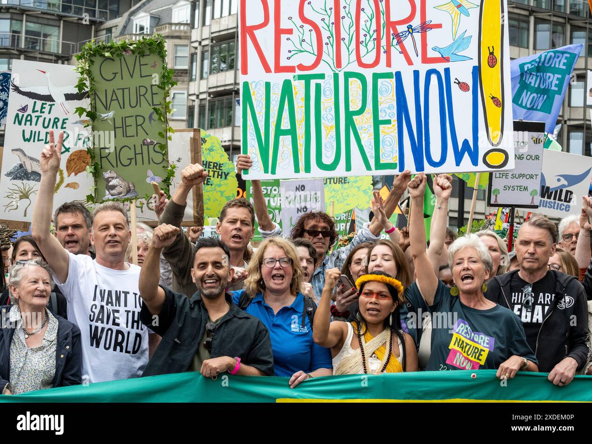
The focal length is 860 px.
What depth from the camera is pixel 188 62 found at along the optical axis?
48.5 metres

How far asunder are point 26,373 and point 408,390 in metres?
2.20

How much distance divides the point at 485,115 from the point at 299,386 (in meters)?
2.33

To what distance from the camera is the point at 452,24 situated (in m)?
6.15

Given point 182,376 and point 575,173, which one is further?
point 575,173

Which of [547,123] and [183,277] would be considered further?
[547,123]

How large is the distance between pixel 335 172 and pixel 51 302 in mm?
2169

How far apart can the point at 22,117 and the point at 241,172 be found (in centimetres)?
235

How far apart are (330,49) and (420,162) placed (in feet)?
3.63

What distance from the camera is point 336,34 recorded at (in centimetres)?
638

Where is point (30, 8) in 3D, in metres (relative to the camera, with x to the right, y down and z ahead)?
(-17.59, -14.18, 57.20)

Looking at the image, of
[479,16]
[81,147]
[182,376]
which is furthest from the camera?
[81,147]

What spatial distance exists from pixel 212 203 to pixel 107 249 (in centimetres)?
536

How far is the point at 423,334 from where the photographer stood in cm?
543

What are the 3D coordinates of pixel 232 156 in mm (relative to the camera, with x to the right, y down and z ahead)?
(-3339, -3449, 45279)

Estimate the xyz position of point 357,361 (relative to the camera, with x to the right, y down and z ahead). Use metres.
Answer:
(0.37, 0.83, 5.14)

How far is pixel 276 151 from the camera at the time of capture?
6258 mm

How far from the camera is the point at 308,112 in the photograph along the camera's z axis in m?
6.32

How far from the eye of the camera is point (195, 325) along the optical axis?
16.3 ft

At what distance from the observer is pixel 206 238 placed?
522 cm

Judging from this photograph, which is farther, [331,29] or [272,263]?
[331,29]

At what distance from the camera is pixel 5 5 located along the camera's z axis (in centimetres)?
5698

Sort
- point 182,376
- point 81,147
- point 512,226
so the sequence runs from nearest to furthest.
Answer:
point 182,376 → point 81,147 → point 512,226
